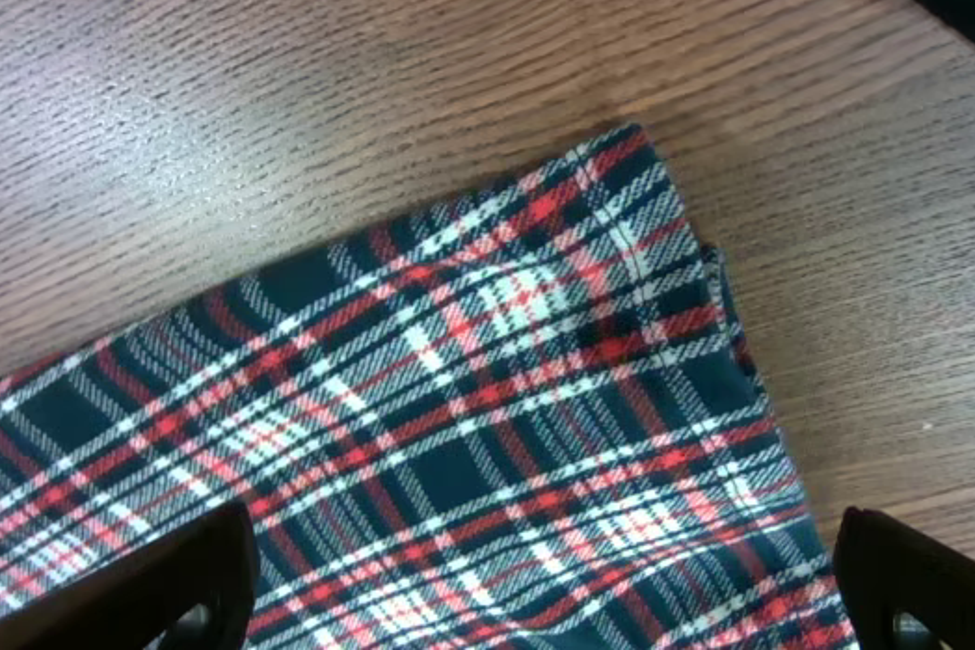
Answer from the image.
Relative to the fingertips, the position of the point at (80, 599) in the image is lower.
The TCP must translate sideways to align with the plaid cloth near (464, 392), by 0.03 m to the left.
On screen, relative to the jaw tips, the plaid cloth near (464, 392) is higher.
